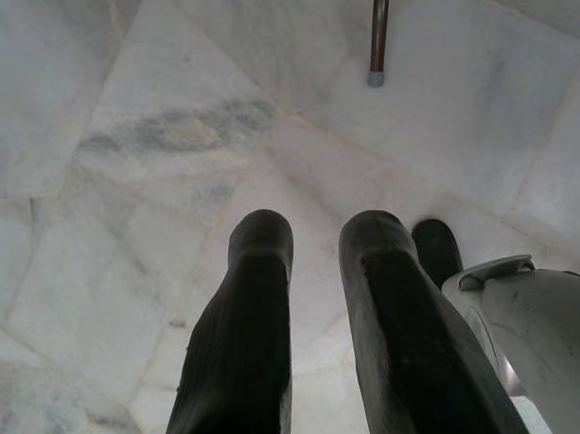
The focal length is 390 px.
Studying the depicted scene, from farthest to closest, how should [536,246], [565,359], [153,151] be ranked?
[153,151] → [536,246] → [565,359]

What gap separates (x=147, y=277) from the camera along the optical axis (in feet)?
2.201

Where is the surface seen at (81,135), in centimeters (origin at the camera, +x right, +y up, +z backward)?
(-37.2, 14.5, -68.1)

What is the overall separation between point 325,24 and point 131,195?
1.422ft

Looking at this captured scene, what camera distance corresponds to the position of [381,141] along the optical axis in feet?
1.959

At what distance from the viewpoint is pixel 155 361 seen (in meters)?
0.675

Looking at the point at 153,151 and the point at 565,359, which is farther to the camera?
the point at 153,151

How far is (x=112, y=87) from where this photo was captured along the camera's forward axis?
0.666m

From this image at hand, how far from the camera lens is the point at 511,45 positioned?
569 millimetres

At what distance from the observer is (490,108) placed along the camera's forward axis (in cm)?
57.3

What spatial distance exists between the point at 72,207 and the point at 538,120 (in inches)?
30.78

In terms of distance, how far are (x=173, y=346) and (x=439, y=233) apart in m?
0.480

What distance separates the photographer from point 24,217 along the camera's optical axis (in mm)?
708

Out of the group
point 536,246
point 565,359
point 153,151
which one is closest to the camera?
point 565,359

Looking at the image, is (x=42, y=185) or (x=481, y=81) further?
(x=42, y=185)

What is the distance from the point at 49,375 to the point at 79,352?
78 mm

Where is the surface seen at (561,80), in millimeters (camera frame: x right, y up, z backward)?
(397, 199, -558)

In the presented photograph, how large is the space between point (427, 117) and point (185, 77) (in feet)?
1.303

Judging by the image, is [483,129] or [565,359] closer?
[565,359]

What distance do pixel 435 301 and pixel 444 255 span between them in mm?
544

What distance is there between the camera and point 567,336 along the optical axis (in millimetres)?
191

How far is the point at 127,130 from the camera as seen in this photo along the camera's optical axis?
665mm

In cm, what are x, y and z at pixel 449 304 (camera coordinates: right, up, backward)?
(2.8, -1.6, -6.8)
